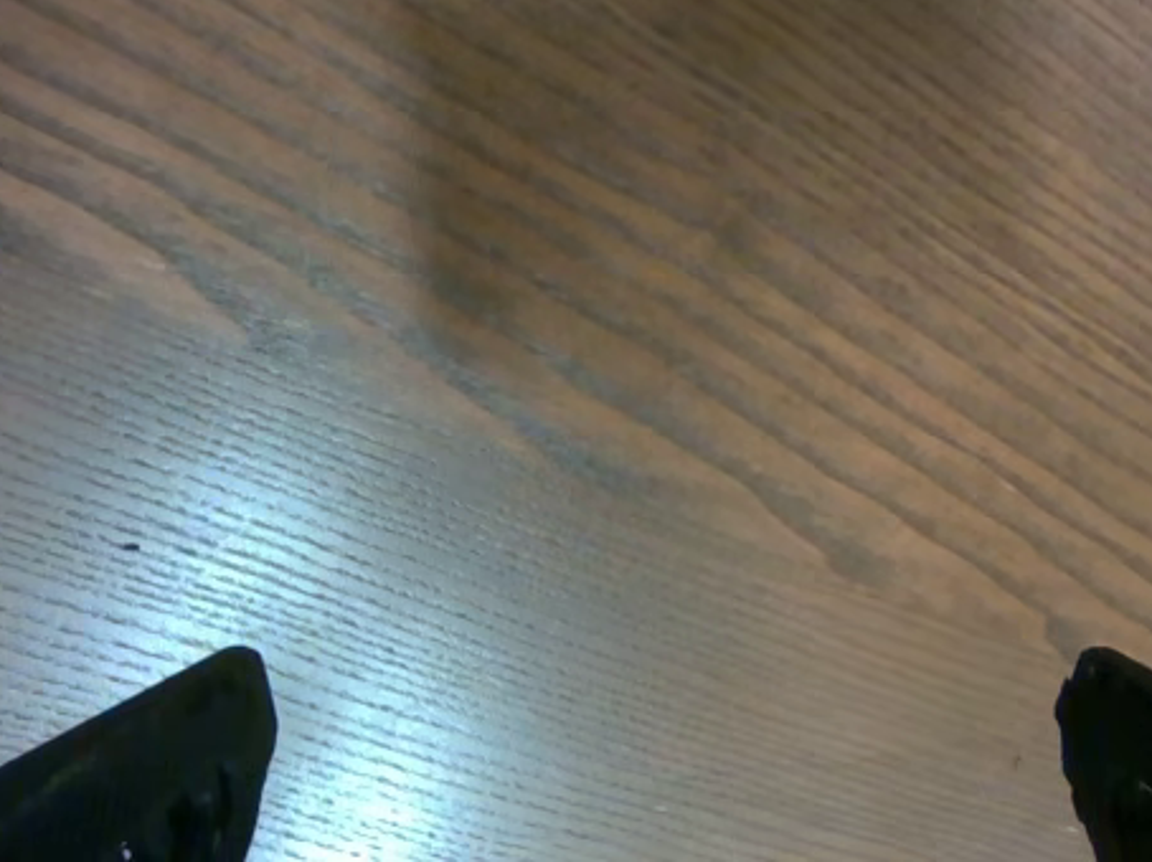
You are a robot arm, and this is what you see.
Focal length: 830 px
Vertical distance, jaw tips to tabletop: 12cm
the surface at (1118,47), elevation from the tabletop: 0cm
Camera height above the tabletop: 20cm
